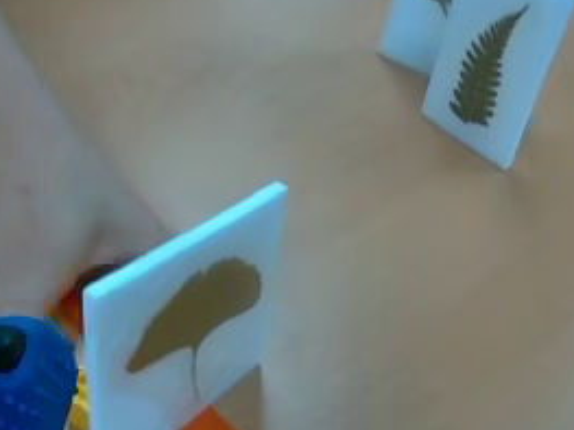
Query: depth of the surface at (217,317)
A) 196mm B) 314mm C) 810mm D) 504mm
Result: B
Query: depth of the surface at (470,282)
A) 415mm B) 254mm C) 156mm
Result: A
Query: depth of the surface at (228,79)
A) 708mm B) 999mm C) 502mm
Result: C
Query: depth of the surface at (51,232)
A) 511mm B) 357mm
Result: B
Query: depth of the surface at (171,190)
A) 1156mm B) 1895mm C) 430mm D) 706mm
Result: C
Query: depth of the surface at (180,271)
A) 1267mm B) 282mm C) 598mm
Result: B
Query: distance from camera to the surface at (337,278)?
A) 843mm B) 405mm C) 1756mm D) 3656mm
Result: B
